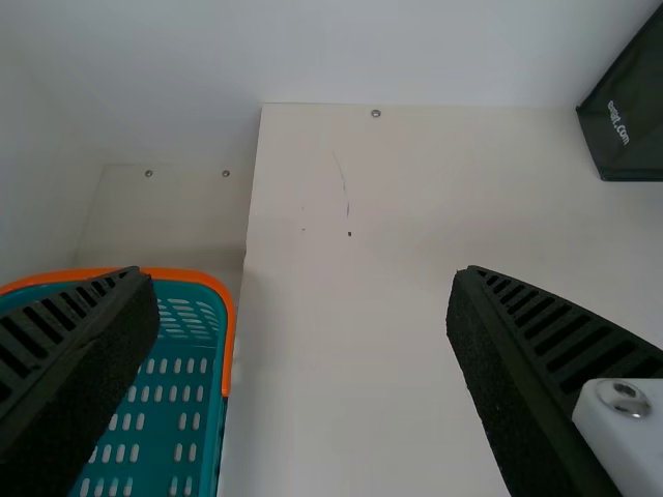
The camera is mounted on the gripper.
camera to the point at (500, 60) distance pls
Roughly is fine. Roughly 21 in.
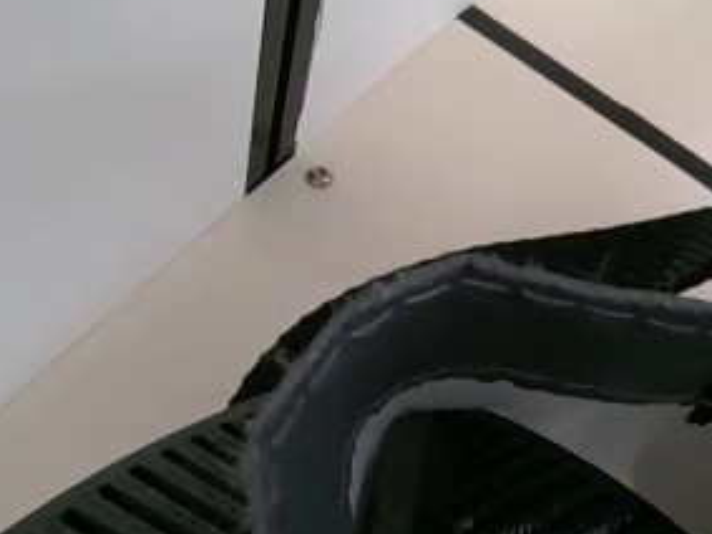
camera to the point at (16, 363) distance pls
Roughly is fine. Roughly 16 in.
